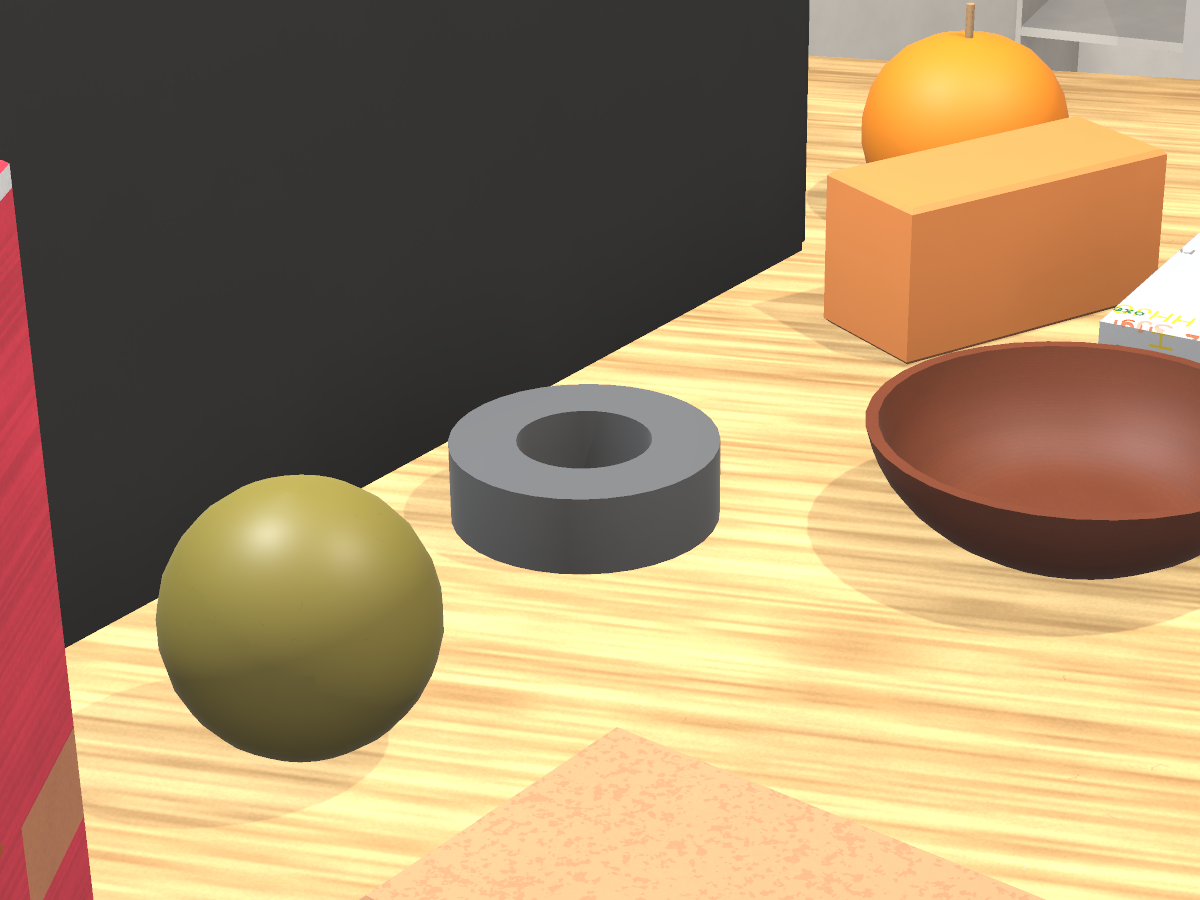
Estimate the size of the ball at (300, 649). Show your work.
True size ~ 5.6 cm
Opposite edges: (300, 475), (300, 761)
Size in pixels = 761 - 475 = 286 px
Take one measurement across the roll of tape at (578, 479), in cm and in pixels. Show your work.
True size ~ 6.2 cm
Opposite edges: (450, 479), (719, 479)
Size in pixels = 719 - 450 = 269 px
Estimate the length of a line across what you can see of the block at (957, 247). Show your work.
True size ~ 9.6 cm
Opposite edges: (825, 277), (1162, 201)
Size in pixels = sqrt((1162 - 825)**2 + (277 - 201)**2) = 345 px
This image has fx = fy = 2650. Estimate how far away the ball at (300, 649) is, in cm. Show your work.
Depth = focal length * true size / size in pixels = 2650 * 5.6 / 286 = 51.9 cm
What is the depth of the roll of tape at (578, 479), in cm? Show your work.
Depth = focal length * true size / size in pixels = 2650 * 6.2 / 269 = 61.1 cm
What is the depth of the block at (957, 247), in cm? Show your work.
Depth = focal length * true size / size in pixels = 2650 * 9.6 / 345 = 73.7 cm
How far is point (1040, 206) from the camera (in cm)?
71.1
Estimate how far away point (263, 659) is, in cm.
50.0
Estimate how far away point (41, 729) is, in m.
0.401
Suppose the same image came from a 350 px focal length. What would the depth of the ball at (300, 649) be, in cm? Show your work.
Depth = focal length * true size / size in pixels = 350 * 5.6 / 286 = 6.9 cm
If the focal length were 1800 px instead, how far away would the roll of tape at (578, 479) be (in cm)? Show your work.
Depth = focal length * true size / size in pixels = 1800 * 6.2 / 269 = 41.5 cm
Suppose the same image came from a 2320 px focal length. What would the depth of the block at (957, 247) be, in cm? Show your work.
Depth = focal length * true size / size in pixels = 2320 * 9.6 / 345 = 64.6 cm
